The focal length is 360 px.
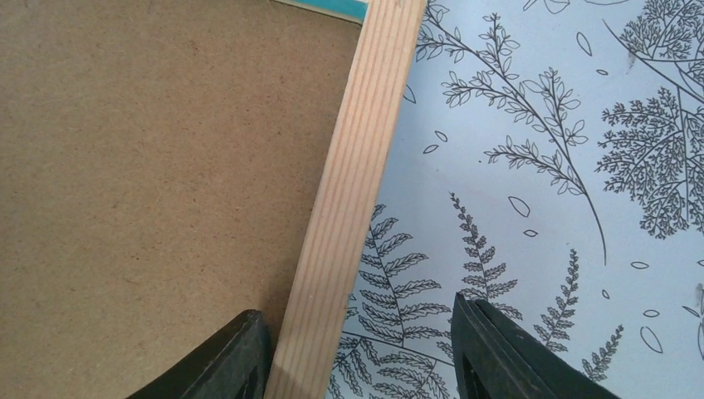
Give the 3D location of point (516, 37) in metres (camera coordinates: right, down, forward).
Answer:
(0.054, -0.055, 0.117)

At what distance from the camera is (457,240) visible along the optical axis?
0.112 m

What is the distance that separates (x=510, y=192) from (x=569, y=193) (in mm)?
20

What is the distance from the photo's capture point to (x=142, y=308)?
9.8cm

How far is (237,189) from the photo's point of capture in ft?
0.334

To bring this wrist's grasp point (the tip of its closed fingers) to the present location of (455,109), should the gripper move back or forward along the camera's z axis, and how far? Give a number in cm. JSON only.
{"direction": "forward", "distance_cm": 2.0}

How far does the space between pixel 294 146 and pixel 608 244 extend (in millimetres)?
104

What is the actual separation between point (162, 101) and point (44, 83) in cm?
3.4

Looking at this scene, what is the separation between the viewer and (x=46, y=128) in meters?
0.100

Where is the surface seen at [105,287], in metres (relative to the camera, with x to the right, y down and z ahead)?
(-0.069, 0.023, 0.098)

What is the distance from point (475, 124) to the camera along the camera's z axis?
0.377ft

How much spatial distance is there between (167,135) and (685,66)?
0.552 feet

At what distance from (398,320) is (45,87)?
0.408ft

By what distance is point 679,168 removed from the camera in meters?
0.117

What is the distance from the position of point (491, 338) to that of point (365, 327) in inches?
1.89

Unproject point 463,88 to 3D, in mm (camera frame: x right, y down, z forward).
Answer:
(36, -37, 115)

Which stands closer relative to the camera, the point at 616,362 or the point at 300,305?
the point at 300,305

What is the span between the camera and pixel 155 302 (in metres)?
0.099

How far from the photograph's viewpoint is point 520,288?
0.112 m

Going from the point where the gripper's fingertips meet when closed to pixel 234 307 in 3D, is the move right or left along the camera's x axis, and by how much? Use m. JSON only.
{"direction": "left", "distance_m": 0.035}

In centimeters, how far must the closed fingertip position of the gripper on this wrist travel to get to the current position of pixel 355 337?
1.6

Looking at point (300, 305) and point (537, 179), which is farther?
point (537, 179)

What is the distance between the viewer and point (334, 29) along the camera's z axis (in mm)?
108

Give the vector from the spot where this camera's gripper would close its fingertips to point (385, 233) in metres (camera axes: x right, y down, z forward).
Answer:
(0.008, -0.024, 0.016)

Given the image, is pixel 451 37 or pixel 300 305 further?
pixel 451 37
